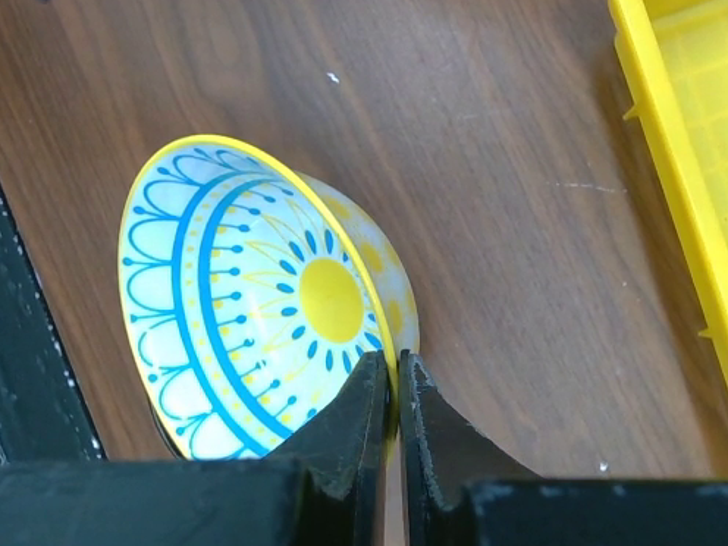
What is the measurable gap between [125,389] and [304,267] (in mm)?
218

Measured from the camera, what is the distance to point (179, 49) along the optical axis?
368 mm

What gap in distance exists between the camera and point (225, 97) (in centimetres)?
36.2

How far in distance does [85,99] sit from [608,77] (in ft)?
1.05

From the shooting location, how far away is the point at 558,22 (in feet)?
1.07

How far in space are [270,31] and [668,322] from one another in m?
0.29

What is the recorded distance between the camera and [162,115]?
37.0cm

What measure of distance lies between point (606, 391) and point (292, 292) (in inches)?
7.91

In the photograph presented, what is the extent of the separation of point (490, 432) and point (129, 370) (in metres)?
0.23

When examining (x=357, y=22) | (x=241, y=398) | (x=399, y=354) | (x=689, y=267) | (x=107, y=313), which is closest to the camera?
(x=399, y=354)

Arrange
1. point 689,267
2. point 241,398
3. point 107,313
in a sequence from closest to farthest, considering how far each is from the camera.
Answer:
point 241,398 < point 689,267 < point 107,313

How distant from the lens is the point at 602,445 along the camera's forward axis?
0.32 meters

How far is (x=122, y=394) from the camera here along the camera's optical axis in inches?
14.64

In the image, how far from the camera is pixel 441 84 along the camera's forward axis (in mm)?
338

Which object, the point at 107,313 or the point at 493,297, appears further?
the point at 107,313

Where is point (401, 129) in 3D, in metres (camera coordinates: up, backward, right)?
(0.084, -0.342, 0.022)

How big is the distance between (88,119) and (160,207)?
0.22m

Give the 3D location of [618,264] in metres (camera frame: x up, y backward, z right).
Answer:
(0.005, -0.318, 0.144)

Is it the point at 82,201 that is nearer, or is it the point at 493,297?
the point at 493,297

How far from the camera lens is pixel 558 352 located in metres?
0.32

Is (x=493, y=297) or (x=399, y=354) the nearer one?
(x=399, y=354)

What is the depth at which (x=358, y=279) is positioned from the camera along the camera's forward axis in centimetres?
19.6

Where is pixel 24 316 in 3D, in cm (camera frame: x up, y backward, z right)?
(-2.8, -38.2, -21.9)
